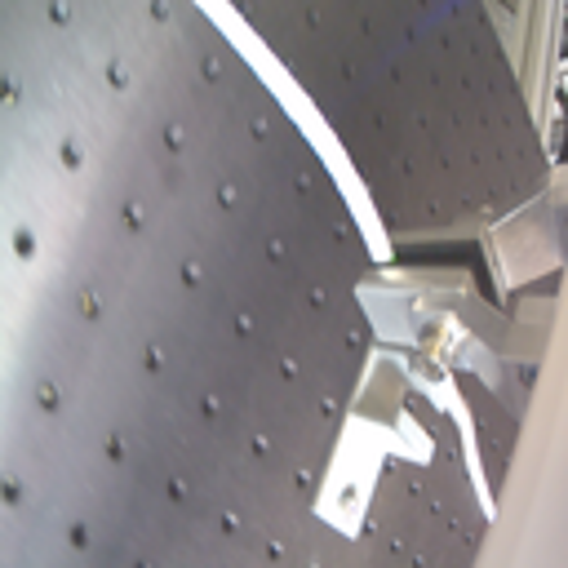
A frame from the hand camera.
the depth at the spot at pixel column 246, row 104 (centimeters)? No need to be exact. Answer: 17 centimeters
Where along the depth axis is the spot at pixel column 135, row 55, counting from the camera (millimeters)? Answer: 143 millimeters
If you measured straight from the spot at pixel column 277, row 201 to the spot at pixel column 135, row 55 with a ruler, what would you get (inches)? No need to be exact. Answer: 3 inches
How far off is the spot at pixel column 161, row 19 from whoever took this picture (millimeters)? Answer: 153 millimeters
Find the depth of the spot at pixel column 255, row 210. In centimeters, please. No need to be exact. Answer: 17 centimeters
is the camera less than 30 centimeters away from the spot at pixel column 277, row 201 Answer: yes
